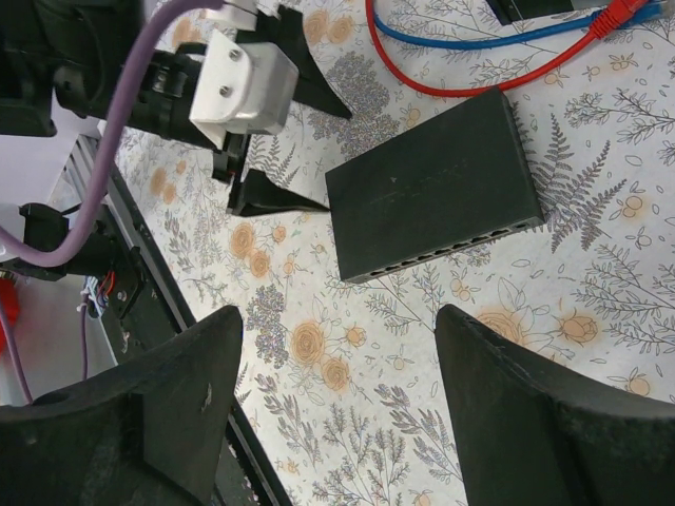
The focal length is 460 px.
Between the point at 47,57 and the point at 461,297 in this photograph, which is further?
the point at 461,297

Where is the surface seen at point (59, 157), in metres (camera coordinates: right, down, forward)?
(-0.519, -0.178, 0.851)

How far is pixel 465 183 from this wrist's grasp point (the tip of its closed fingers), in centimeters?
20.4

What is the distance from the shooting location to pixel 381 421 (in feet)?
1.181

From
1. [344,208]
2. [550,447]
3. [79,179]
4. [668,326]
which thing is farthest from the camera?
[79,179]

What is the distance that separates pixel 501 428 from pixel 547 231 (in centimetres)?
24.8

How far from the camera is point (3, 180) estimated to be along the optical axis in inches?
32.17

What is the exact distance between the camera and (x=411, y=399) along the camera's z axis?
346 millimetres

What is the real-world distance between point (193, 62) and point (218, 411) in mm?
258

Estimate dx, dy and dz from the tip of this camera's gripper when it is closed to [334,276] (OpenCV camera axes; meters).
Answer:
(-0.003, 0.001, 0.263)

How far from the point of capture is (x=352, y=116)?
0.428 m

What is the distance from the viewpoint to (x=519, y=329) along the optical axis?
0.305 m

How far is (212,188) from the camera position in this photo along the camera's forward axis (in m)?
0.550

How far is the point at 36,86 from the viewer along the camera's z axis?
275 millimetres

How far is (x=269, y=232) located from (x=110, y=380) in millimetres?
392

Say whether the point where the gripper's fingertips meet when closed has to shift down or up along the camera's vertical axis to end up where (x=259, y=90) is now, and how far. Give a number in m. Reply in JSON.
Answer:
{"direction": "up", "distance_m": 0.102}

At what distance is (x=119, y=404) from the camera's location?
0.071 m

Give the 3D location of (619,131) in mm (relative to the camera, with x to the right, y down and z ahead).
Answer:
(179, -77, 286)

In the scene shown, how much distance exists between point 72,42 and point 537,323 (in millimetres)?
324

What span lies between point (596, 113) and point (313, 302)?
0.267 metres

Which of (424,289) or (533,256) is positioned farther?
(424,289)

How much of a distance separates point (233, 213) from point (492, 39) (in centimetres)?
23.8

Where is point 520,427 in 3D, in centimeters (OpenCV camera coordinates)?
(3.1, 3.0, 7.7)

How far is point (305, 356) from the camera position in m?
0.418

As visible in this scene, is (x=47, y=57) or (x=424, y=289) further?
(x=424, y=289)

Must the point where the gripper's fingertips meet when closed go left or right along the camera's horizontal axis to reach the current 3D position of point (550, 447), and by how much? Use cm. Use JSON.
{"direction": "right", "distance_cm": 3.1}

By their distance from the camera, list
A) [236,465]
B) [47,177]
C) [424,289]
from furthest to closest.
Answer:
[47,177]
[236,465]
[424,289]
